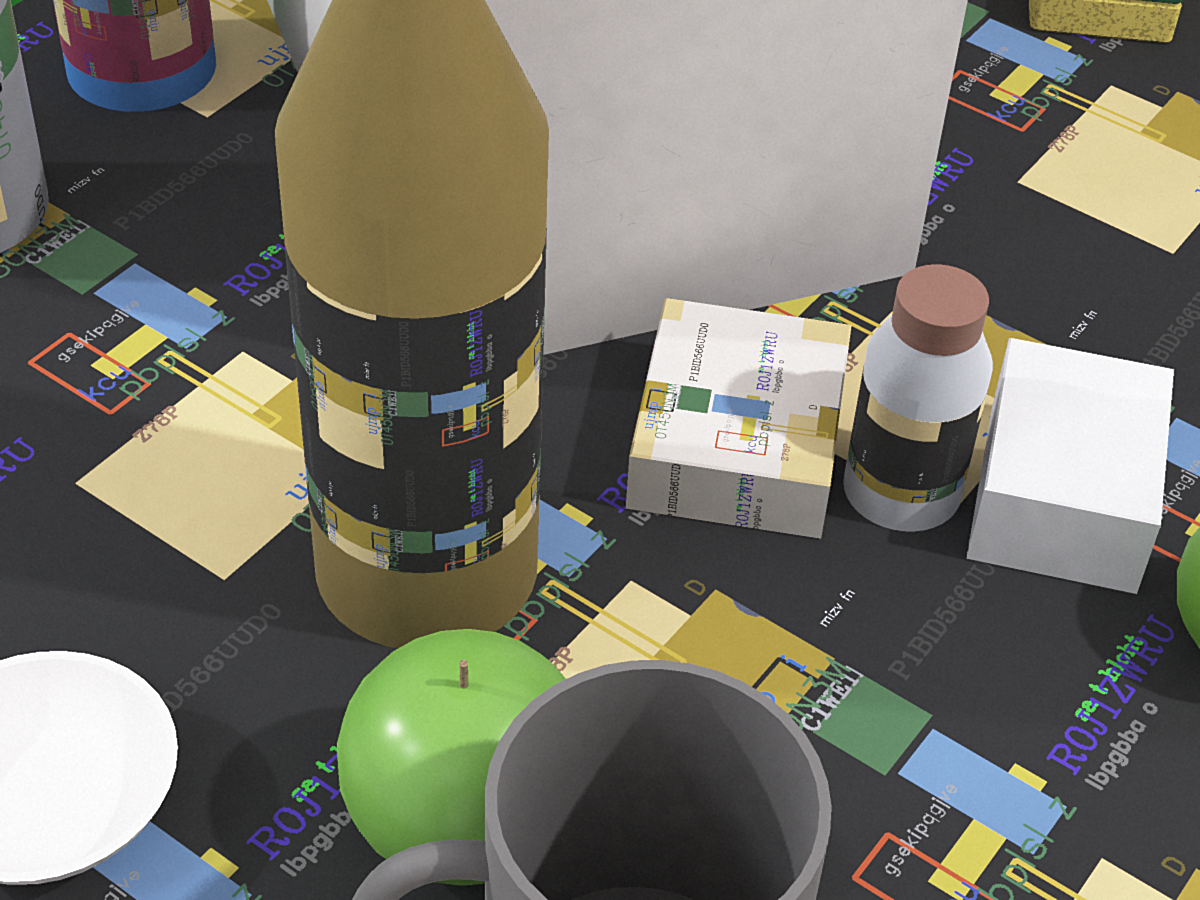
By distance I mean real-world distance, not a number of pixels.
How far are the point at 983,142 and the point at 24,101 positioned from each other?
392 millimetres

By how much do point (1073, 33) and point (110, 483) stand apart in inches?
18.90

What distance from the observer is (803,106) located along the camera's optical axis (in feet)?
2.463

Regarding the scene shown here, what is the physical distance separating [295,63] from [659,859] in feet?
1.420

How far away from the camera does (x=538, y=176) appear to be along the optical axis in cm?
58.2

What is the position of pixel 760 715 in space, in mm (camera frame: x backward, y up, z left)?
(-552, -69, -42)

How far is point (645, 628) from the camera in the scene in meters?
0.707

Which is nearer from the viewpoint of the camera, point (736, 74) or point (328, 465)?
point (328, 465)

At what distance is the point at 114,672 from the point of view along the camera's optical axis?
2.159ft

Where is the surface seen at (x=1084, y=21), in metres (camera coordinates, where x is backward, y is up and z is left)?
(-0.943, 0.191, -0.216)

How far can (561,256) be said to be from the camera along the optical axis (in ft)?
2.500

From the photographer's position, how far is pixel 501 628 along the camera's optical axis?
2.311ft

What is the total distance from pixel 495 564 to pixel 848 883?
0.149 metres

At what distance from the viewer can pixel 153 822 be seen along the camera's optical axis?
0.647 meters

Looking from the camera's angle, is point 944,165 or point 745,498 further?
point 944,165

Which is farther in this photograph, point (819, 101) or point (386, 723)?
point (819, 101)

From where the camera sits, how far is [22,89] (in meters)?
0.789
